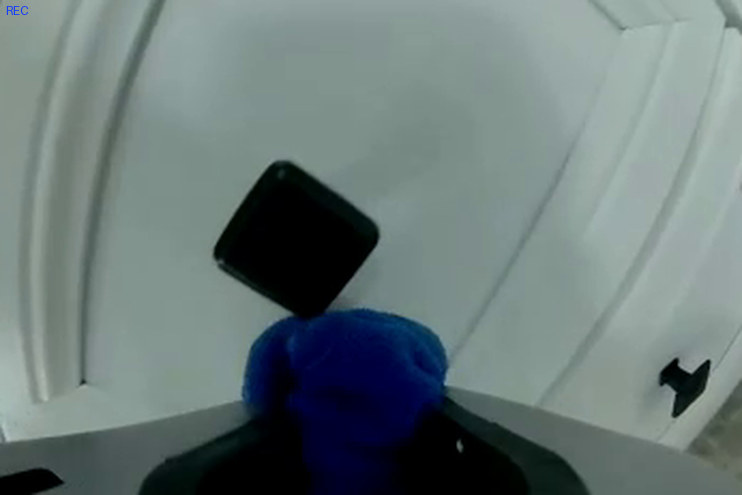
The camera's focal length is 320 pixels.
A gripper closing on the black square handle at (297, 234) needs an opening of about 1.2 inches.
